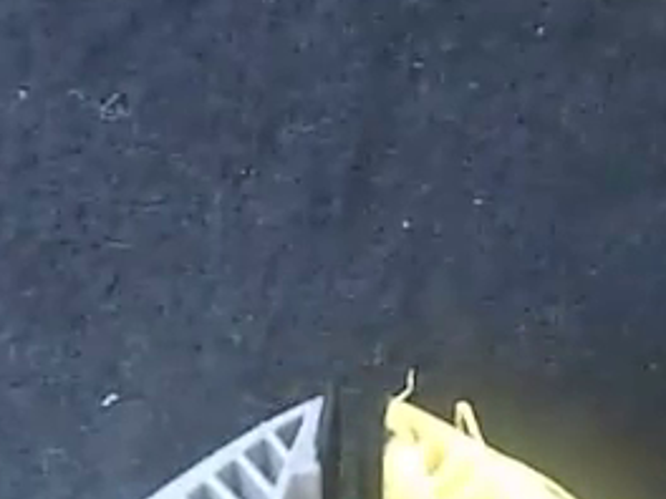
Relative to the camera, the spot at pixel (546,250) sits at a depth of 13.7cm.
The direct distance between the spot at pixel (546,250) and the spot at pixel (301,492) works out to 4.5cm.
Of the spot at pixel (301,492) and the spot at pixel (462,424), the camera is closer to the spot at pixel (301,492).
